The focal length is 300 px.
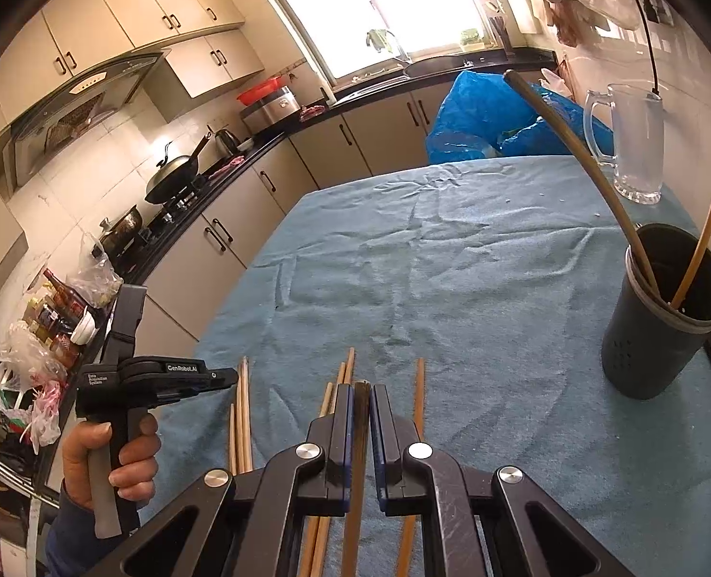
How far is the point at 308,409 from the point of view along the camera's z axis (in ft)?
0.816

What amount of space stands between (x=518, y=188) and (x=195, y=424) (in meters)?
0.519

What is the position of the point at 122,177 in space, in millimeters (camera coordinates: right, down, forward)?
(-1217, -627, 1109)

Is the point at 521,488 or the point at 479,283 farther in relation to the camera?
the point at 479,283

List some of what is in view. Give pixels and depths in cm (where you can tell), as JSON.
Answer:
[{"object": "cloth-covered table", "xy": [458, 272], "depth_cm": 28.9}, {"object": "glass mug", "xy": [633, 143]}, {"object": "blue plastic bag", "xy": [487, 114], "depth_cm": 57.4}, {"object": "dark utensil holder", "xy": [659, 330]}]

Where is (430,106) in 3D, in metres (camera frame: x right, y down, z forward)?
(0.339, -0.855, 1.147)

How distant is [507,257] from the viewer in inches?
10.82

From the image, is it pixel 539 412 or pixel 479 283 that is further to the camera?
pixel 479 283

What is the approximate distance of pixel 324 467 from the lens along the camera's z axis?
7.1 centimetres

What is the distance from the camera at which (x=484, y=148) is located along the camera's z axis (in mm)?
611

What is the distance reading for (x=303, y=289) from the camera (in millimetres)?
379

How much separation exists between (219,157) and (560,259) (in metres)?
1.971

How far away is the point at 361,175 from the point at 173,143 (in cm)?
117.1

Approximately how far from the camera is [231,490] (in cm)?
5.7

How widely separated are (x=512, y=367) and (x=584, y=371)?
61 mm

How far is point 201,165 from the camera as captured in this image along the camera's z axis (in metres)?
1.545

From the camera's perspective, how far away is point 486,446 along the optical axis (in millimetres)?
167

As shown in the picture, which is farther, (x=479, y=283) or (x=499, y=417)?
(x=479, y=283)
